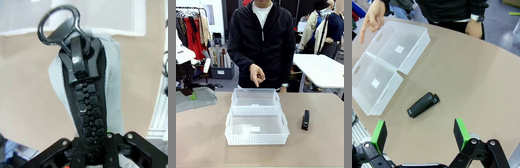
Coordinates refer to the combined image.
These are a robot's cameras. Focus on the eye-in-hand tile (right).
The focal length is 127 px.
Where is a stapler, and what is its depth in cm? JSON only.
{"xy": [423, 105], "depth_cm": 42.2}
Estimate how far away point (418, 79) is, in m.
0.510
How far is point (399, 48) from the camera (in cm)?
61.9
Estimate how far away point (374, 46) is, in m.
0.645
